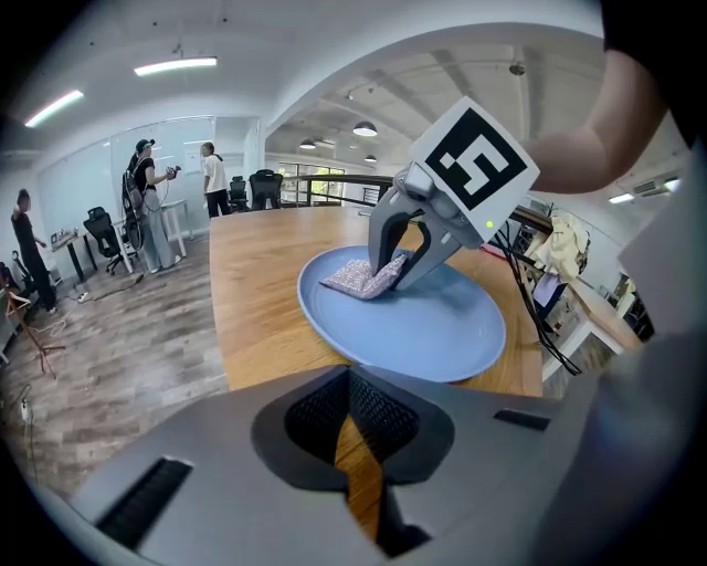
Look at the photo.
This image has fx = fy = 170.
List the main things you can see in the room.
Table, plate, sparkly cloth or pad, grippers, people, office chairs, ceiling lights
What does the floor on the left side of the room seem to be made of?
Wood or wood-look planks
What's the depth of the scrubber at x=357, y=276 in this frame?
approx. 8.7 inches
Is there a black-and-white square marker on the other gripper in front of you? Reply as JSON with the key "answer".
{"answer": "yes"}
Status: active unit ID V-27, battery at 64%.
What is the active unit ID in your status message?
V-27
